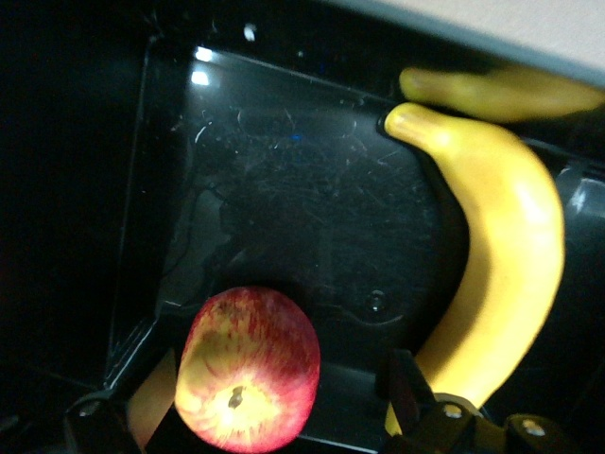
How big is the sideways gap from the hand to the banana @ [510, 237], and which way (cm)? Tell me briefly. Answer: Laterally, the banana @ [510, 237] lies away from the gripper tips by 10.2 cm right.
